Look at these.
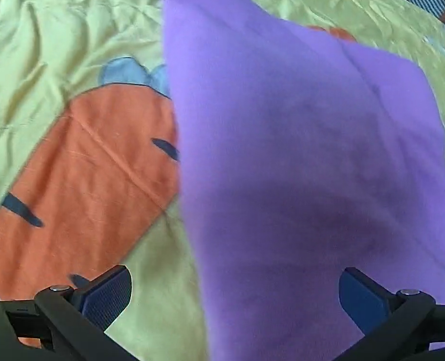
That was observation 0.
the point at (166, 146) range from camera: 21.4cm
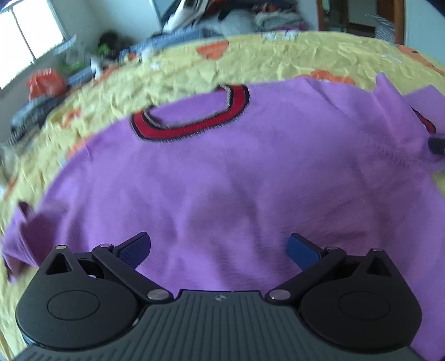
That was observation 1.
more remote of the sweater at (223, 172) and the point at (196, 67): the point at (196, 67)
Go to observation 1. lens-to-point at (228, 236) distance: 15.6cm
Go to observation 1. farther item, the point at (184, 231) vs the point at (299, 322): the point at (184, 231)
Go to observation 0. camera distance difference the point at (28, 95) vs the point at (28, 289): 5.6cm
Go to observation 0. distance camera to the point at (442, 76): 41.6cm
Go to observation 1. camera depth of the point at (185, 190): 19.4cm
